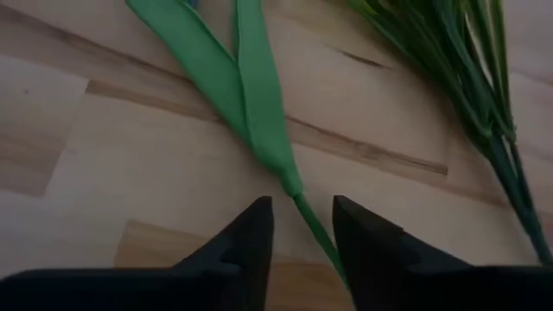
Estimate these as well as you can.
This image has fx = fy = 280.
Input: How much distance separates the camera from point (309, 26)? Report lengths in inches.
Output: about 4.7 in
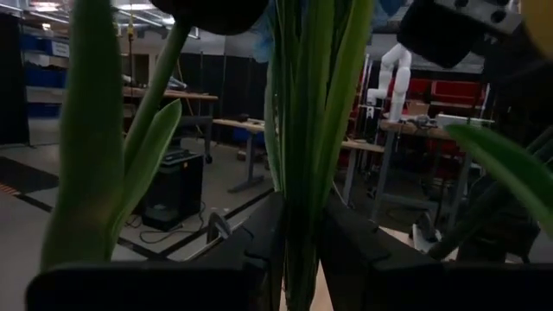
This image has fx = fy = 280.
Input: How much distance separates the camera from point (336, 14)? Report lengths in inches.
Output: about 3.5 in
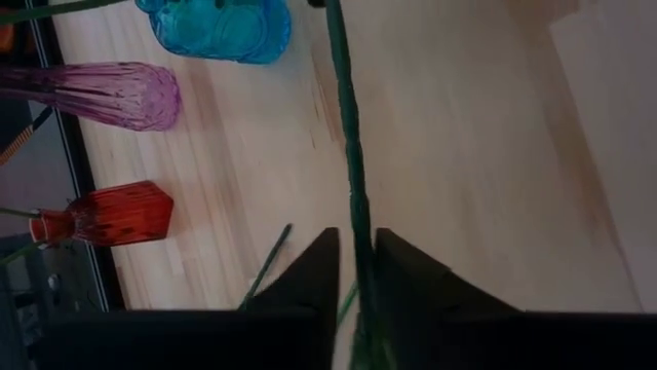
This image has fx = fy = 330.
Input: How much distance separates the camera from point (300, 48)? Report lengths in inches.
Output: about 10.0 in
